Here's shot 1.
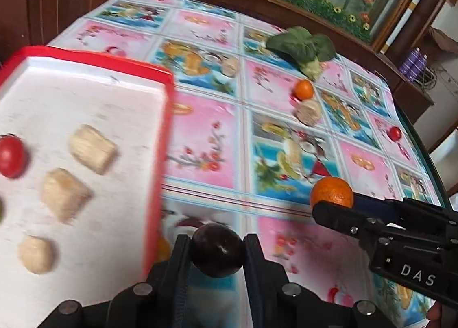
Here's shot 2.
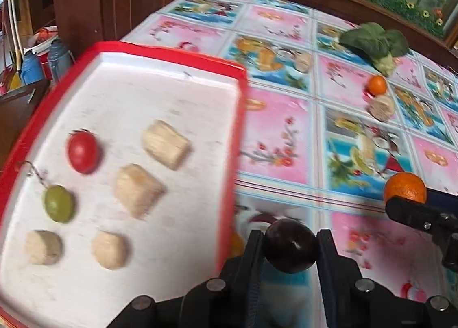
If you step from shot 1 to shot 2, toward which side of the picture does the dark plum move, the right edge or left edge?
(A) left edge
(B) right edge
B
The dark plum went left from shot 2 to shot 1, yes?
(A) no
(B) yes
B
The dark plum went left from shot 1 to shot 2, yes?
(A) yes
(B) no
B
